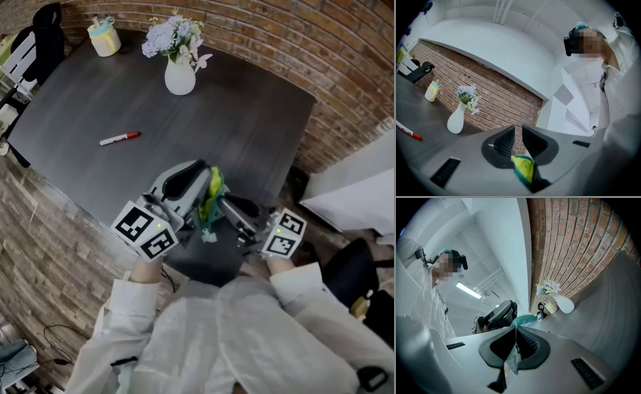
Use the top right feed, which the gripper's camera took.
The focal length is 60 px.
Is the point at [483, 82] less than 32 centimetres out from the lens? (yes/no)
no
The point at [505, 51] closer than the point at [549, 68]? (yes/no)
yes
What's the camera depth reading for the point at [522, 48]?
about 83.2 centimetres
